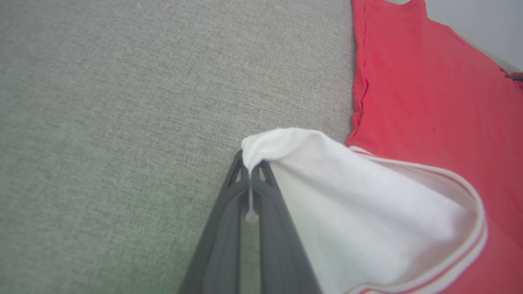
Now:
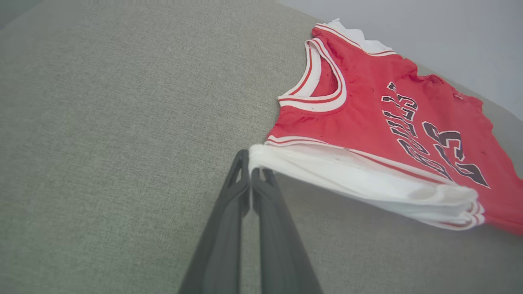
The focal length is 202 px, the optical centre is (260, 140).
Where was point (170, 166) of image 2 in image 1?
[116, 196]
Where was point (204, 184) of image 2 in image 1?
[173, 228]
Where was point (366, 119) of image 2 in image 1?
[430, 117]
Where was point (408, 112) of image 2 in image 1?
moved
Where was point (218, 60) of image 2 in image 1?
[212, 22]
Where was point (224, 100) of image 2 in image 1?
[216, 82]
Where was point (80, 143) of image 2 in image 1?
out of view
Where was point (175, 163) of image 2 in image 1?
[125, 191]
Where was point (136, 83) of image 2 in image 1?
[79, 56]
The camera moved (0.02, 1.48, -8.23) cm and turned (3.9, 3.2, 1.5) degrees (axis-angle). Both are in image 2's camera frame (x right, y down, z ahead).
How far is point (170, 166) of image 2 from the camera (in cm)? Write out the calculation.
In image 1: (116, 196)
Lens distortion: small
Without the rotation = (116, 196) rotated by (-3.9, -3.2, -1.5) degrees = (96, 218)
Disparity in x = 96 - 170 = -74 px
Pixels from centre = 96 - 260 = -164 px
Depth = (focal length * move right - pixels from centre * move ahead) / disparity = (202 * 0.02 - (-164) * (-8.23)) / (-74) = (4.04 - 1349.72) / (-74) = -1345.68 / (-74) = 18.2 cm
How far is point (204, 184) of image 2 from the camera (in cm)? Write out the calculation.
In image 1: (173, 228)
Lens distortion: small
Without the rotation = (173, 228) rotated by (-3.9, -3.2, -1.5) degrees = (159, 250)
Disparity in y = 250 - 184 = 66 px
Pixels from centre = 250 - 140 = 110 px
Depth = (focal length * move down - pixels from centre * move ahead) / disparity = (202 * 1.48 - 110 * (-8.23)) / 66 = (298.96 - (-905.3)) / 66 = 1204.26 / 66 = 18.2 cm
